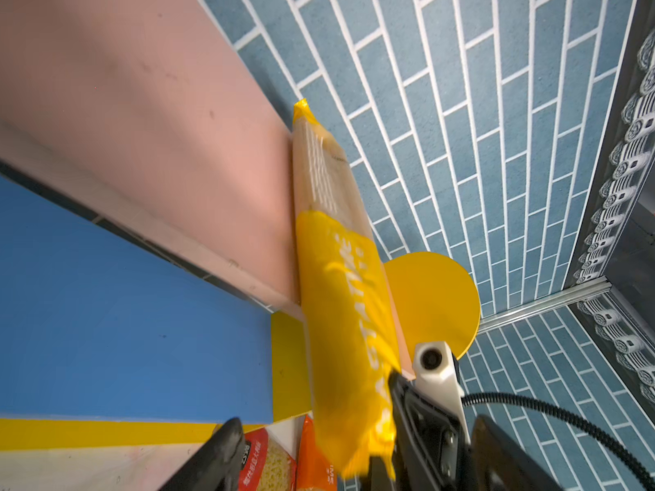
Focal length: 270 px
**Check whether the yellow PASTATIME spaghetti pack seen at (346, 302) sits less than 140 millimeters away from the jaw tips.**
Yes

